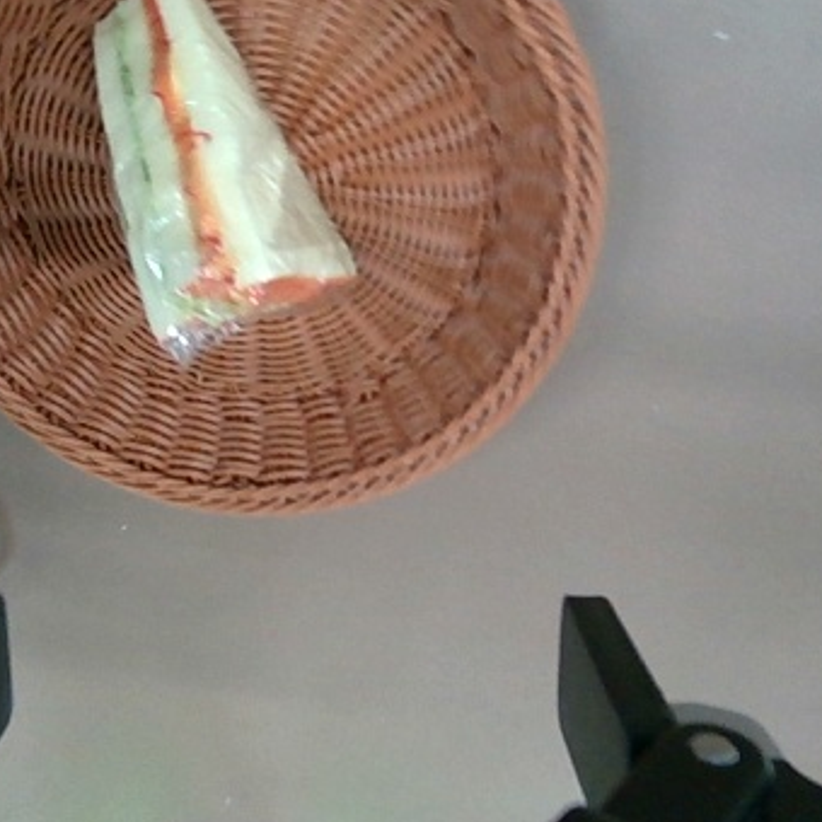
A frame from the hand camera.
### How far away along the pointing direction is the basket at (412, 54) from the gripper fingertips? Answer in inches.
about 9.9 inches

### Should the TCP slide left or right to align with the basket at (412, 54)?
right

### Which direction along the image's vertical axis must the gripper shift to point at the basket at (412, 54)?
up

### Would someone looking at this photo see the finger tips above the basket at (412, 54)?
no

